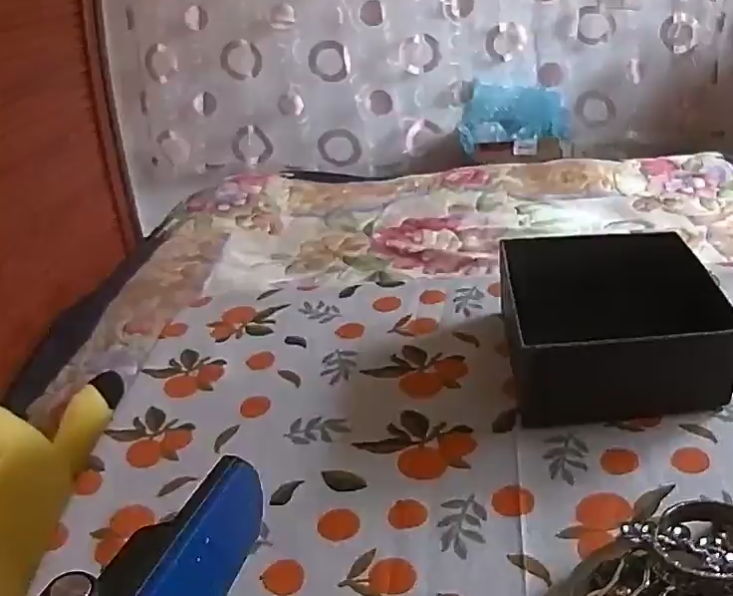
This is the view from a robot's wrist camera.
* **the spot at pixel (203, 127) range from camera:** 220.9 centimetres
* **depth to the spot at pixel (679, 116):** 200.2 centimetres
* **camera range to the spot at pixel (183, 281):** 109.6 centimetres
